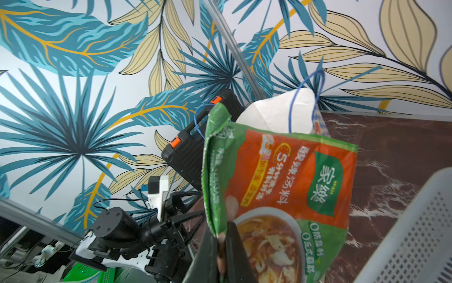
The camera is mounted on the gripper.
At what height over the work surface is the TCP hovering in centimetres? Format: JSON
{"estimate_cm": 39.4}

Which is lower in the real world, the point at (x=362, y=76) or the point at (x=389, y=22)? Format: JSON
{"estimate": "point at (x=362, y=76)"}

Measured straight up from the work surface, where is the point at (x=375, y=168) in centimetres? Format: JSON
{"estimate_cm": 0.0}

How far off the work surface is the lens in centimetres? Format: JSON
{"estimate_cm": 47.7}

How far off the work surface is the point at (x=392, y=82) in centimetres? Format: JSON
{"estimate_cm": 9.1}

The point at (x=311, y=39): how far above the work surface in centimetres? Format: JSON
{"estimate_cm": 26.0}

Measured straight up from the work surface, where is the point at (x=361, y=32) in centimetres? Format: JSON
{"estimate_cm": 24.1}

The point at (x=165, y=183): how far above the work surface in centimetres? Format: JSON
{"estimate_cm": 30.0}

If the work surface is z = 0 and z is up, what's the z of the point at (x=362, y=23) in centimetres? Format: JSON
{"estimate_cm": 26.1}

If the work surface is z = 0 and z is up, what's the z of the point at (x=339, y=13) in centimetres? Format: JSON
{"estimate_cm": 30.3}

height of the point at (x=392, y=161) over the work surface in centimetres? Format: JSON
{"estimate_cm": 0.0}

